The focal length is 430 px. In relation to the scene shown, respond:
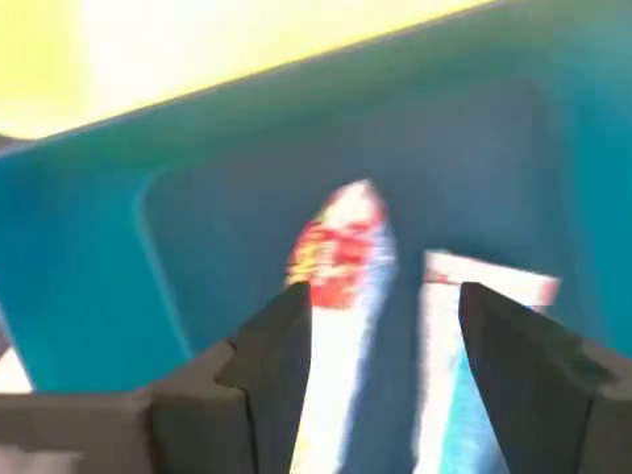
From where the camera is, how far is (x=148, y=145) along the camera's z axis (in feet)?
0.465

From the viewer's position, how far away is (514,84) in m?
0.156

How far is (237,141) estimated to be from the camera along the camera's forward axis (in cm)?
16.7

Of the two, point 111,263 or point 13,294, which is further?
point 111,263

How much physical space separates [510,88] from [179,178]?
5.25 inches

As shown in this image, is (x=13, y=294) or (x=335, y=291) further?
(x=335, y=291)

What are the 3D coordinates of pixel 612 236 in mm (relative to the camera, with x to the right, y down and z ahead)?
(103, 0, 142)

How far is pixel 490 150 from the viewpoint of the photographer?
0.161 meters

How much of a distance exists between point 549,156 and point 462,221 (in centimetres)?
4.1

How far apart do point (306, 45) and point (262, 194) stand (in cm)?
5.9

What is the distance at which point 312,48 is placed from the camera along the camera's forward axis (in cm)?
16.2

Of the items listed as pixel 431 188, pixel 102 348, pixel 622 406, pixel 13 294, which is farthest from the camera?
pixel 431 188

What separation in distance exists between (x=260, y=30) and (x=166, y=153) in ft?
0.192

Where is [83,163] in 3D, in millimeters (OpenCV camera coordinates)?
(-72, -23, 136)

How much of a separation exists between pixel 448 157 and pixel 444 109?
18 mm

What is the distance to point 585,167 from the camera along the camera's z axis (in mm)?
149

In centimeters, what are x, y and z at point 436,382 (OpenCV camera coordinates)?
(4.3, 5.2, 15.0)

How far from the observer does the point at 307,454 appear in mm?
159

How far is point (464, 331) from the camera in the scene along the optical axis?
0.313 feet

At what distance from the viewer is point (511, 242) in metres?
0.166

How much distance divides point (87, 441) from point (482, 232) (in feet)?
0.515

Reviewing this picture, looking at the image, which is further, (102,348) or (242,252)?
(242,252)

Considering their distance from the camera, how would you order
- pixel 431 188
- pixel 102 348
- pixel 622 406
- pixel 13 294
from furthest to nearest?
pixel 431 188 > pixel 102 348 > pixel 13 294 > pixel 622 406
